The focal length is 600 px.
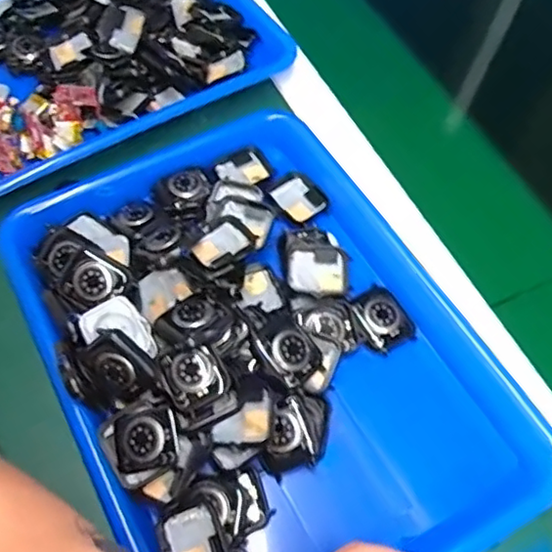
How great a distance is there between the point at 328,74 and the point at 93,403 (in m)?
0.646

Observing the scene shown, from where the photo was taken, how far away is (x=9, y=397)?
1.486 ft

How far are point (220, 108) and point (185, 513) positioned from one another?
31.7cm

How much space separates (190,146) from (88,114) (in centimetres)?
8.9

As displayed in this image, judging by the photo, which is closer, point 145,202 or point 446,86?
point 145,202

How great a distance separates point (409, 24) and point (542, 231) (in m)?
0.426

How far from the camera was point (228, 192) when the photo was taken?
437 mm

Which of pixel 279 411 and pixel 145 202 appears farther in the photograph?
pixel 145 202

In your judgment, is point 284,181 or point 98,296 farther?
point 284,181

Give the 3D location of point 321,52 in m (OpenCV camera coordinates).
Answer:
(0.062, -0.306, 0.827)

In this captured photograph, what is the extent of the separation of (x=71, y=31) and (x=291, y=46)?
0.634ft

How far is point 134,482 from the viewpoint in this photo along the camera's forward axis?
337mm

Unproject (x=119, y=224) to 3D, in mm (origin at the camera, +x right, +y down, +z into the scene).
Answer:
(-111, -37, 421)

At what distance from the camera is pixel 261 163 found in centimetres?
48.1

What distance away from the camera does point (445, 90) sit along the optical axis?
3.064 feet

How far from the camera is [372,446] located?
39.6cm

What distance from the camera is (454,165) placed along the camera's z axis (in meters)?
1.016

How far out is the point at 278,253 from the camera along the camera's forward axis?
42.8 centimetres

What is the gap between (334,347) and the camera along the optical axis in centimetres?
39.3

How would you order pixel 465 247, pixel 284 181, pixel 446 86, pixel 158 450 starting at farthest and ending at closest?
pixel 465 247 → pixel 446 86 → pixel 284 181 → pixel 158 450

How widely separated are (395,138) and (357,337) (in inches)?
25.79

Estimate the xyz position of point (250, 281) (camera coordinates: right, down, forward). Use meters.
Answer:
(-0.018, 0.004, 0.429)

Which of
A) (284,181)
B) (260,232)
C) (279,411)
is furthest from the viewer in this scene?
(284,181)
